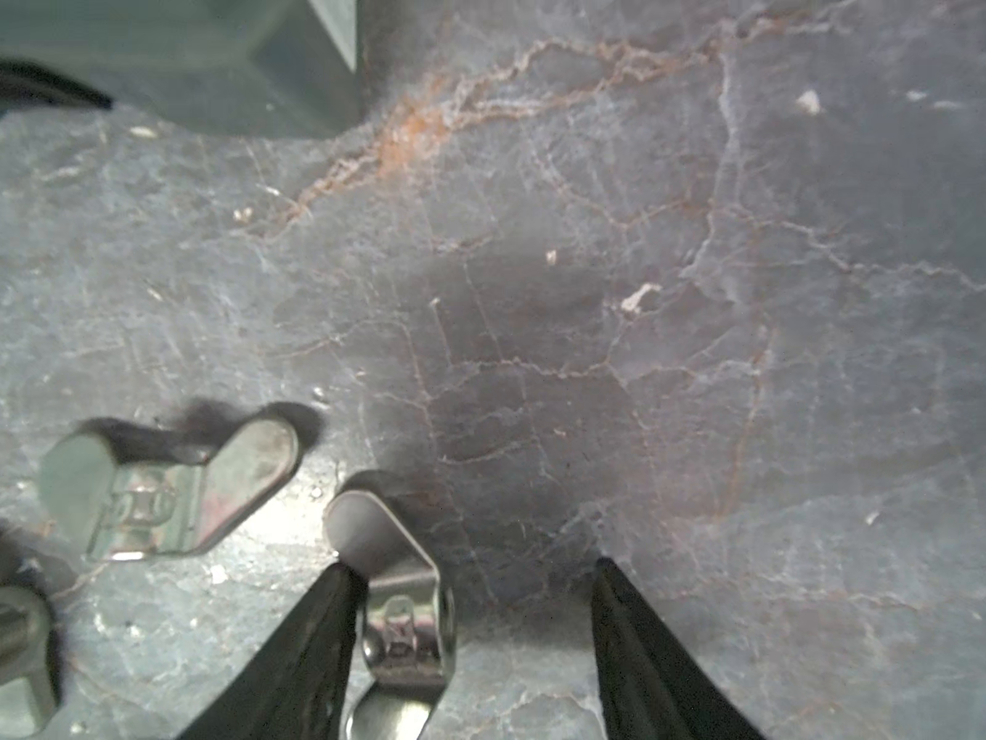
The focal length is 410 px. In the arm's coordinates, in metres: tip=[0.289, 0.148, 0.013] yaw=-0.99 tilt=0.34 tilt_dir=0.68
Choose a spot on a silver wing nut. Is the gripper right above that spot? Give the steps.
Silver wing nut: at (403, 614)
Going straight down, the gripper lands at: (469, 580)
Gap right in the picture ≈ -0.014 m
Gap up in the picture ≈ -0.001 m
Picture right, in the arm's axes = (cos(yaw), sin(yaw)) = (cos(-0.99), sin(-0.99)) = (0.549, -0.836)
Picture up, in the arm's axes = (-sin(yaw), cos(yaw)) = (0.836, 0.549)
Move = gap right × picture right + gap up × picture up = -0.014 × (0.549, -0.836) + (-0.001) × (0.836, 0.549) = (-0.009, 0.011) m
Target = tip + move = (0.289, 0.148) + (-0.009, 0.011) = (0.280, 0.159) m
Length of the move = √((-0.009)² + 0.011²) = 0.014 m
Lined up (within 0.02 m)? 0.014 < 0.02, so yes
